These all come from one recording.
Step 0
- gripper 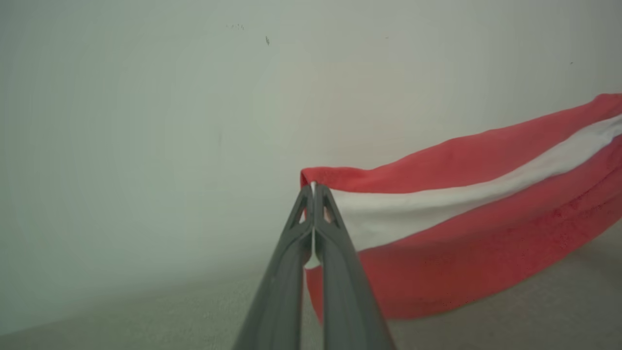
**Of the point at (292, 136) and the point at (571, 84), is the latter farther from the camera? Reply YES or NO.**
YES

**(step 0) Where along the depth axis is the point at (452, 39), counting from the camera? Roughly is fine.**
~0.39 m

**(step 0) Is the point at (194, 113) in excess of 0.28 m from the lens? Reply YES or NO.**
YES

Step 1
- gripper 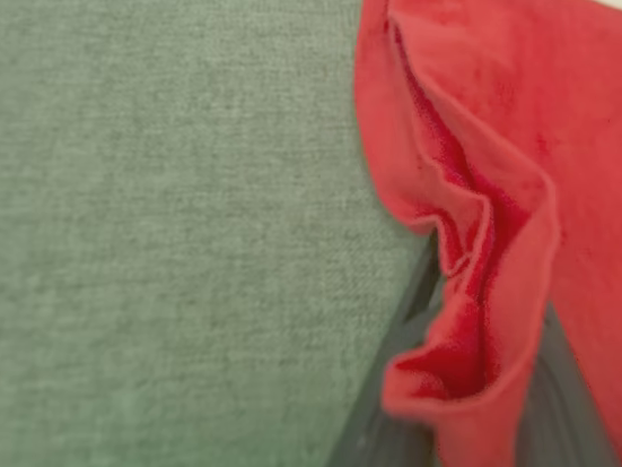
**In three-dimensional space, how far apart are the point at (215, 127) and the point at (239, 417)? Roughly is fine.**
~0.06 m

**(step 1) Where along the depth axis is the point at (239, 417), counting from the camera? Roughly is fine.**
~0.10 m

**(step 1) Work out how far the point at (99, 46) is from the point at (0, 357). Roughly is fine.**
~0.07 m

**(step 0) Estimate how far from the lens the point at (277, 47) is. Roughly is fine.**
~0.34 m

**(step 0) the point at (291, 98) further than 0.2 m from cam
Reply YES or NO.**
YES

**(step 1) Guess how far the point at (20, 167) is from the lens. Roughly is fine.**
~0.13 m

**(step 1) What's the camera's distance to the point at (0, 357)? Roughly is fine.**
~0.11 m

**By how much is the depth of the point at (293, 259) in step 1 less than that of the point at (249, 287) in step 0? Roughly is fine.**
0.14 m

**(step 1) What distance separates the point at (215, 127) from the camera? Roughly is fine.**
~0.13 m

